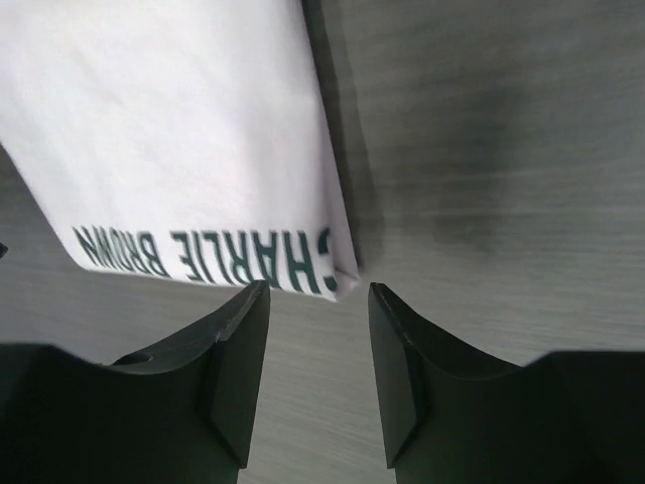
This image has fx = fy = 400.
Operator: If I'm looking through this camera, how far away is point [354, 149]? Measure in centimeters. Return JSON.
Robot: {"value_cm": 16.3}
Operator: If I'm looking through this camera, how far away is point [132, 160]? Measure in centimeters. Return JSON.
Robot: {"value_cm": 19.6}
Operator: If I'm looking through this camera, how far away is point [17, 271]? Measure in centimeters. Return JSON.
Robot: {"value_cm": 40.3}
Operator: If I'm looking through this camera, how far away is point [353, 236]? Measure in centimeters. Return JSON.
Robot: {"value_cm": 18.2}
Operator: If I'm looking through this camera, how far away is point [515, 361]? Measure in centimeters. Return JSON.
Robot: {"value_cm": 16.9}
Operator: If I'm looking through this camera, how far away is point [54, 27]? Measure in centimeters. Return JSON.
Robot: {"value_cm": 17.8}
